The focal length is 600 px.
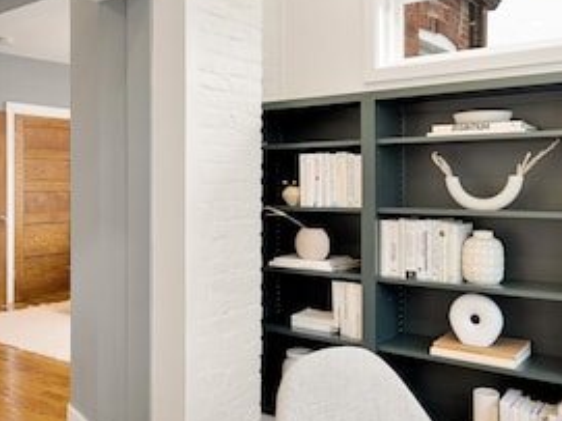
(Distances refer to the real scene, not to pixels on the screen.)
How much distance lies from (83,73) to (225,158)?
2.80 ft

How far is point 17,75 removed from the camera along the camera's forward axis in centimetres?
606

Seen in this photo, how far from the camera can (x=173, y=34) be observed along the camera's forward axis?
242cm

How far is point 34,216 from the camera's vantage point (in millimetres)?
6287

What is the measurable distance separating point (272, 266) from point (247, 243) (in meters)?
0.29

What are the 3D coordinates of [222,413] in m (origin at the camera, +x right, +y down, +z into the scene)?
(-0.25, 0.87, 2.64)

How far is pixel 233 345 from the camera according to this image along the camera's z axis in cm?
268

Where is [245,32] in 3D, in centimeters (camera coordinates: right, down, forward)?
(-16, -81, 268)

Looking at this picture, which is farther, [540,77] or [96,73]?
[96,73]

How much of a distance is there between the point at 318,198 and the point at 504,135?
2.97ft

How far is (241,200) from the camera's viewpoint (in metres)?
2.69

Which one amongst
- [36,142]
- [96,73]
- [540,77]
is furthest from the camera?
[36,142]

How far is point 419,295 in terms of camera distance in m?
2.89

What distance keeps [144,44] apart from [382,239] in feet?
4.39

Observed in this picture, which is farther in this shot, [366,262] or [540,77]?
[366,262]

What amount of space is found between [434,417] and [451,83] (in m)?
1.53

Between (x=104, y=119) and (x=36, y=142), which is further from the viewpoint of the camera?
(x=36, y=142)

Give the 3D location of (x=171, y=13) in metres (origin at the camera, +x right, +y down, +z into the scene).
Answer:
(-0.45, -0.81, 2.41)

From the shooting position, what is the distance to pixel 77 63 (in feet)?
9.40

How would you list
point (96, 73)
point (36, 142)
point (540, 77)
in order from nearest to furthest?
1. point (540, 77)
2. point (96, 73)
3. point (36, 142)

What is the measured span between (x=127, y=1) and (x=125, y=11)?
0.15ft

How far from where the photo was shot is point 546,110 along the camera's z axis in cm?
257

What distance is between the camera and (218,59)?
8.34 ft
